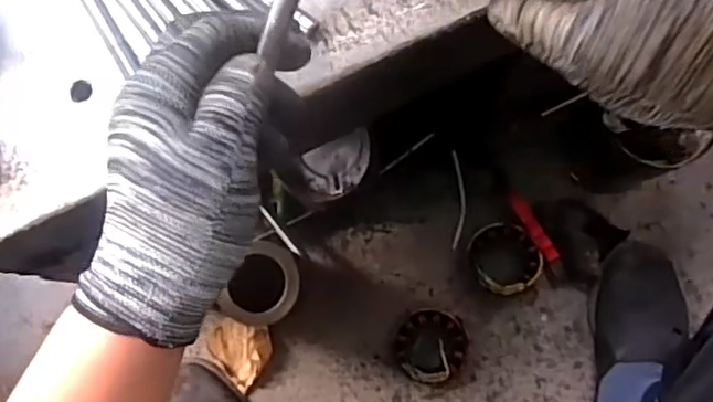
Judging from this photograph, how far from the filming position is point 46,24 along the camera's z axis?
1.361 feet

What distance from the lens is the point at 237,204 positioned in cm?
27.6

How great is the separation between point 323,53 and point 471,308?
1.609 feet

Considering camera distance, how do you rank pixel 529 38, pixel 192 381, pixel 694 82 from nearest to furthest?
pixel 694 82 < pixel 529 38 < pixel 192 381

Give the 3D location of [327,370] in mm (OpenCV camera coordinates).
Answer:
(-35, 203, 809)

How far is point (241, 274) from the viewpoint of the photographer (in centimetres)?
68.9

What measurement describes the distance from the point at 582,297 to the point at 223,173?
0.660m

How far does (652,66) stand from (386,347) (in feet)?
1.984

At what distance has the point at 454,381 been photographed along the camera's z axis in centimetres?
80.1

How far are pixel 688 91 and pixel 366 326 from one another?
0.604m

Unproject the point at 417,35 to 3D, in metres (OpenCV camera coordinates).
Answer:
(0.037, -0.101, 0.414)

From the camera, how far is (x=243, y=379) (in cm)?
80.5

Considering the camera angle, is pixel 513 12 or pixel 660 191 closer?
pixel 513 12

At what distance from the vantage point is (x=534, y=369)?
2.662 feet

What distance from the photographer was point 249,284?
27.18 inches

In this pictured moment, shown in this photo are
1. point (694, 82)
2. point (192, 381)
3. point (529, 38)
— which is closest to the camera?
point (694, 82)

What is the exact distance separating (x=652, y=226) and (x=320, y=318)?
16.30 inches

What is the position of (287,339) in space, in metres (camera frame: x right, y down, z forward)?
(-0.083, 0.168, 0.817)

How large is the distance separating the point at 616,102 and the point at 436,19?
0.166 meters

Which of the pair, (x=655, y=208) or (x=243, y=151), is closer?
(x=243, y=151)

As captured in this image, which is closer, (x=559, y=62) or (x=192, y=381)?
(x=559, y=62)

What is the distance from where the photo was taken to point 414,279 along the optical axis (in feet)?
2.703

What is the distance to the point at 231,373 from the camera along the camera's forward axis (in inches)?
31.74
